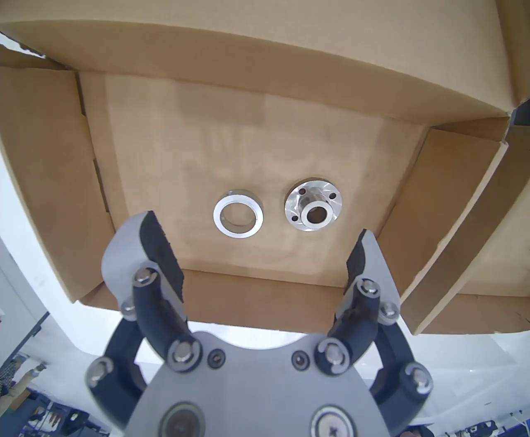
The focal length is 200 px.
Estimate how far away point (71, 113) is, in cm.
14.9
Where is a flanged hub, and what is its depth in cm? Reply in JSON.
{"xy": [313, 205], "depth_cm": 17.7}
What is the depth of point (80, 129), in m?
0.16
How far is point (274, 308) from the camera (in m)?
0.23
